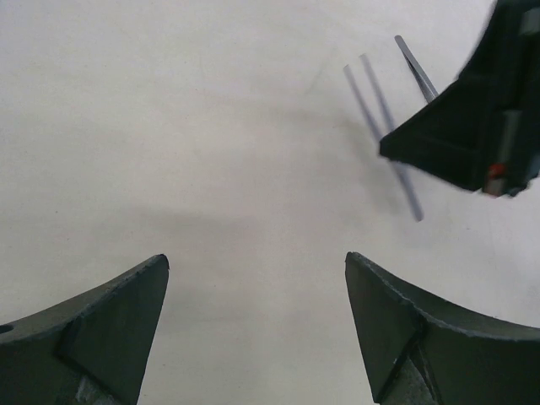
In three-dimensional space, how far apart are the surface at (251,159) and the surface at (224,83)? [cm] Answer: Approximately 6.8 cm.
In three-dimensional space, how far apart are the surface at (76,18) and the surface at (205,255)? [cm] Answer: Approximately 19.8 cm.
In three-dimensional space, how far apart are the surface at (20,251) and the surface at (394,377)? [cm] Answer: Approximately 21.3 cm.
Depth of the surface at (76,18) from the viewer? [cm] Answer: Approximately 23.9 cm.
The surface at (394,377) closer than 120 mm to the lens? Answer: Yes.
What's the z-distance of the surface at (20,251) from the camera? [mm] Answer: Approximately 194 mm.
